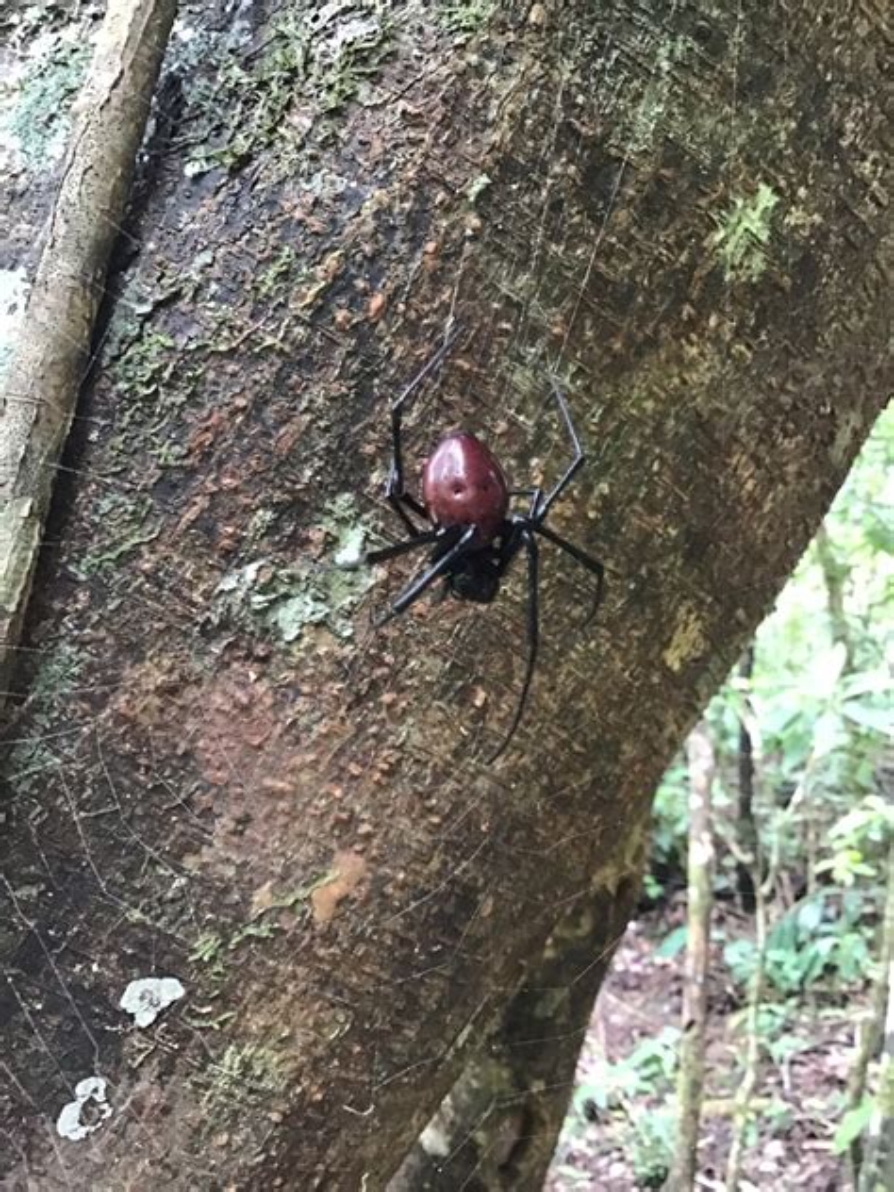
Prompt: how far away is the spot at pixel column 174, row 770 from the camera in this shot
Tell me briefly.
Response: The depth is 6 ft.

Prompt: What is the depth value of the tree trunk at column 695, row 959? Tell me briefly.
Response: Estimated at 12 ft.

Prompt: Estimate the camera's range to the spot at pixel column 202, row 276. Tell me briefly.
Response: It's 6 ft away.

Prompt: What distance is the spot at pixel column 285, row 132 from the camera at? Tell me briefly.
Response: 6 ft.

